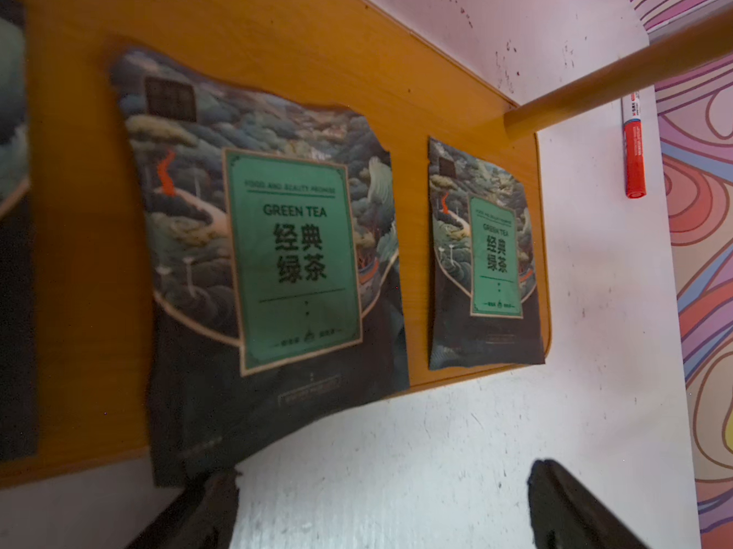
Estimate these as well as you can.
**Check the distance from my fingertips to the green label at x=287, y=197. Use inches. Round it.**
3

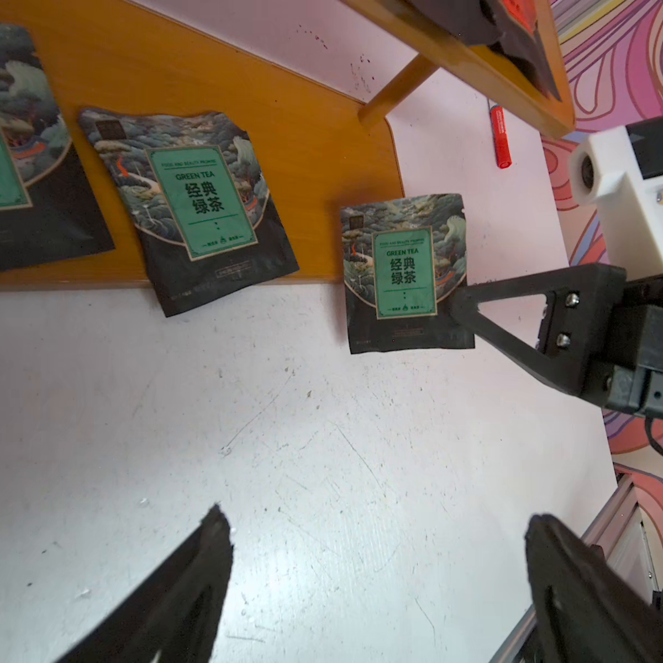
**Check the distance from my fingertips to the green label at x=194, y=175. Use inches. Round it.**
7

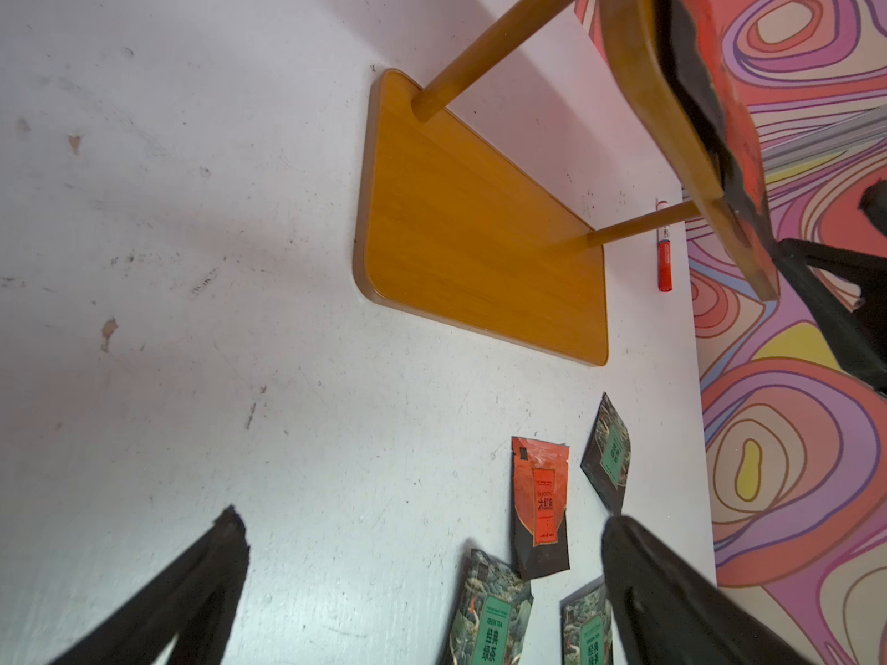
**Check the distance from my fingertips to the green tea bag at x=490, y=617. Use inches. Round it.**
7

